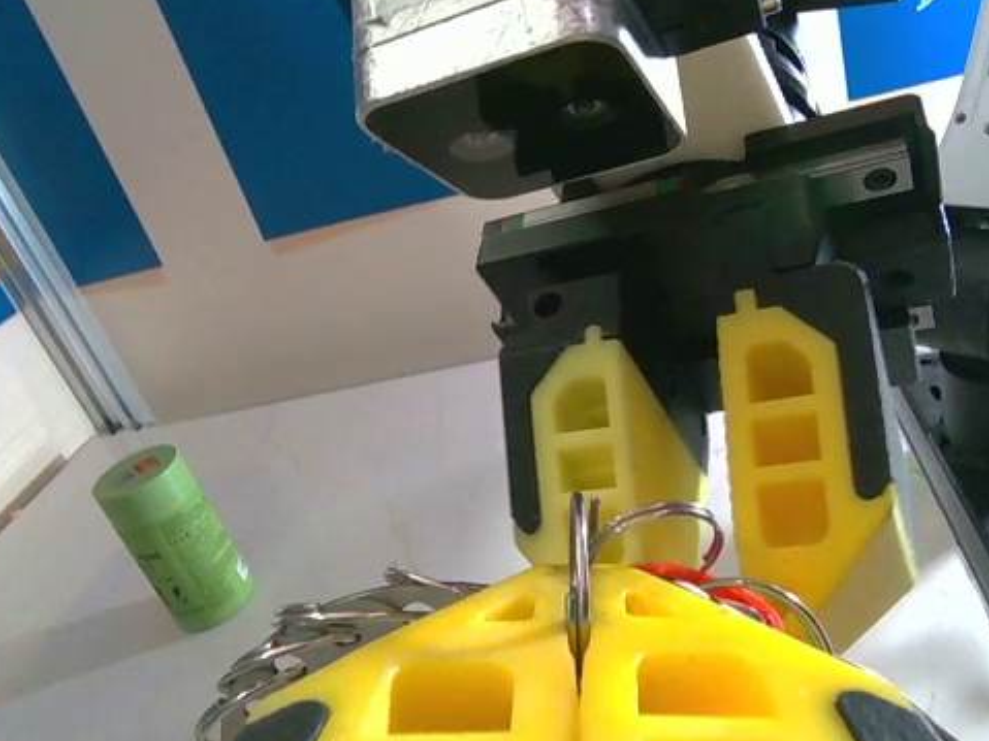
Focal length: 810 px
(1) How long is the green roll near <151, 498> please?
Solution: 114 millimetres
